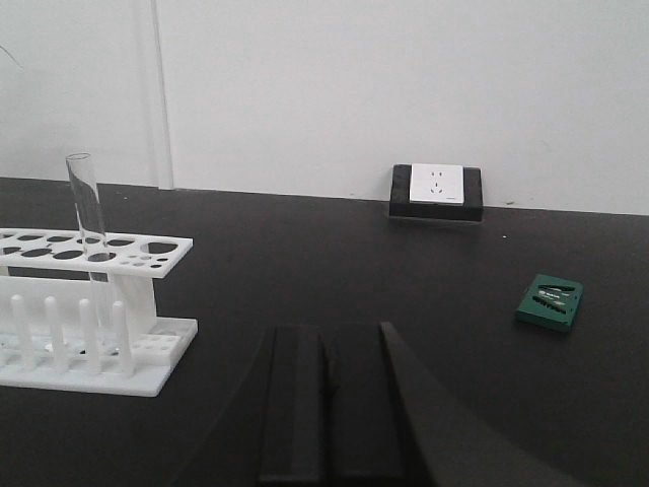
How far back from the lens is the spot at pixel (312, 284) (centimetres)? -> 58.8
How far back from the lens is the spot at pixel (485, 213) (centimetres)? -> 84.5
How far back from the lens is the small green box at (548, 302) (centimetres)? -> 52.7
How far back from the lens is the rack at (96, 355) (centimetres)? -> 41.6
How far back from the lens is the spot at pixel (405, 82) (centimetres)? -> 84.0
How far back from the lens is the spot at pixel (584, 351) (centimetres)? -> 46.3
